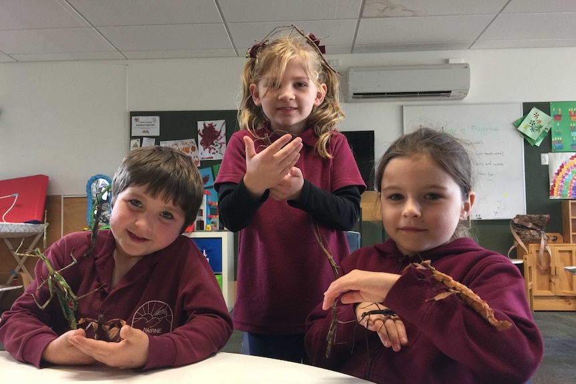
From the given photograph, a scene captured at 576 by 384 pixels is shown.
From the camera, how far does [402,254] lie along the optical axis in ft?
2.86

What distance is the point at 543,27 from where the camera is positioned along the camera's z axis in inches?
135

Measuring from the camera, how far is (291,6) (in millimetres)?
3047

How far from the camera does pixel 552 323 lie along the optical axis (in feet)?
10.4

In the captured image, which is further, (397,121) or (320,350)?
(397,121)

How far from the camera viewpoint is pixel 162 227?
85cm

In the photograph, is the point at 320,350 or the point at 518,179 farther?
the point at 518,179

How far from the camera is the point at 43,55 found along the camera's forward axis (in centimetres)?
393

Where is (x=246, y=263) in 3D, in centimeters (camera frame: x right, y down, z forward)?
(-11, 18, 104)

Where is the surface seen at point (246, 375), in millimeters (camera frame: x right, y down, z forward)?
(-61, 270, 604)

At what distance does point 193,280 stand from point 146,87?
3641 mm

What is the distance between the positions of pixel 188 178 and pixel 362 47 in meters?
3.29

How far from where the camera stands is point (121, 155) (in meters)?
4.04

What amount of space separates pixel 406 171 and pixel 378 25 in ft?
9.51

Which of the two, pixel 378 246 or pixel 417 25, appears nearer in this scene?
pixel 378 246

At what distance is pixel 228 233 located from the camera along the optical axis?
3.39m

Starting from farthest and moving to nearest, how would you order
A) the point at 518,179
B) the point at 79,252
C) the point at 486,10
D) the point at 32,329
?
the point at 518,179, the point at 486,10, the point at 79,252, the point at 32,329

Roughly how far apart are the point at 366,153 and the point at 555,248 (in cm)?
181

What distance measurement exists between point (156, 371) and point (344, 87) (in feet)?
11.8

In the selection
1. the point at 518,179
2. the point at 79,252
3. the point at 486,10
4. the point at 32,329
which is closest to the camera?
the point at 32,329

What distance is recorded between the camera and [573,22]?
3.34 metres

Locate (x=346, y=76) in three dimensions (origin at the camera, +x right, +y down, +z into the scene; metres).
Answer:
(0.56, -1.10, 3.93)

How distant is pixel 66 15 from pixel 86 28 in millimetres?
220
